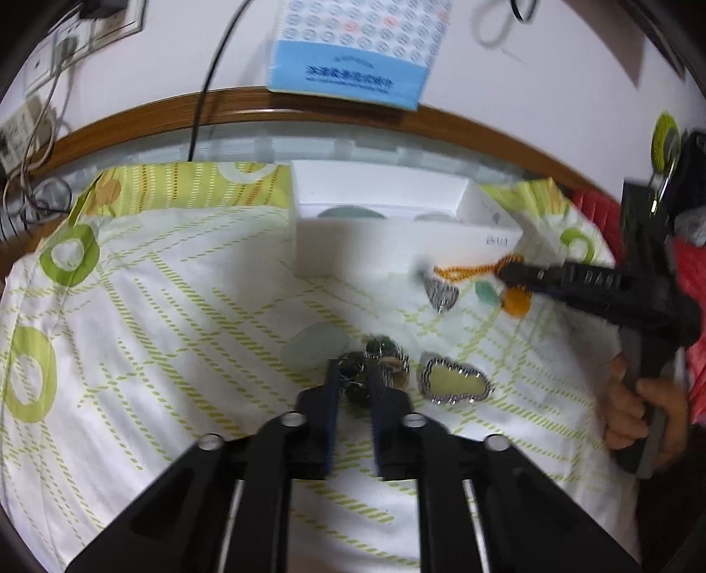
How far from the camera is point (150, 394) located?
104 mm

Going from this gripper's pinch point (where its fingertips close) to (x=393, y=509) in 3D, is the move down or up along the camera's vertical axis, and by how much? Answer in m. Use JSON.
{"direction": "down", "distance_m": 0.060}

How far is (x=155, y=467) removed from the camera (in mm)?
83

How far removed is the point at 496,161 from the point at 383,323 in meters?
0.342

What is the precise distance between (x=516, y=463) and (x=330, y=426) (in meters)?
0.055

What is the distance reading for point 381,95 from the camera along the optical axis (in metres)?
0.197

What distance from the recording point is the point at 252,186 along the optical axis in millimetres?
232

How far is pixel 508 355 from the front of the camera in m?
0.163

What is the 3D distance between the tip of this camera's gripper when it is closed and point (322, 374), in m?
0.017

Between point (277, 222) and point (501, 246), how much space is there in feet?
0.608

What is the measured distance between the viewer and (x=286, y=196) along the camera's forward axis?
0.234 metres

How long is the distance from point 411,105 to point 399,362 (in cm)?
23.0

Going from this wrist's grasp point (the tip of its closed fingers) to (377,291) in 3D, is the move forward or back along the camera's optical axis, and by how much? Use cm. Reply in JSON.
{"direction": "forward", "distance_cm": 4.9}

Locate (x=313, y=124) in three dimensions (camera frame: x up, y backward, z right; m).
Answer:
(0.209, -0.272, -0.048)

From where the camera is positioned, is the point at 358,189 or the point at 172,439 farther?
the point at 358,189

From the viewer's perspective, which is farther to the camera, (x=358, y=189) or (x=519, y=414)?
(x=358, y=189)

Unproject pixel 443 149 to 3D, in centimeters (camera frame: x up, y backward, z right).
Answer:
(20.5, -31.4, 12.1)

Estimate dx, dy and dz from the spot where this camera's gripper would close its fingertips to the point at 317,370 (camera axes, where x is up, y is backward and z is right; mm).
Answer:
(-2, -6, -19)

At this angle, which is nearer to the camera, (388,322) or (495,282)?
(388,322)

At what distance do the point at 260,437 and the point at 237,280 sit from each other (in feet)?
0.396

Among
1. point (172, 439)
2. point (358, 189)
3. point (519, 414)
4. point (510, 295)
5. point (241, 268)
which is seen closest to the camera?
point (172, 439)

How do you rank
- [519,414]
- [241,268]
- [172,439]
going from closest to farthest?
1. [172,439]
2. [519,414]
3. [241,268]

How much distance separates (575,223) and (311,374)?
1.459ft

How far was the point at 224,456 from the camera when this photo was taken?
0.060 m

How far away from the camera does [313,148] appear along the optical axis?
11.57 inches

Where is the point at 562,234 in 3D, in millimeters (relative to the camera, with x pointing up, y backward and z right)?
(100, -313, 316)

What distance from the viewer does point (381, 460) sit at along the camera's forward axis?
0.065 meters
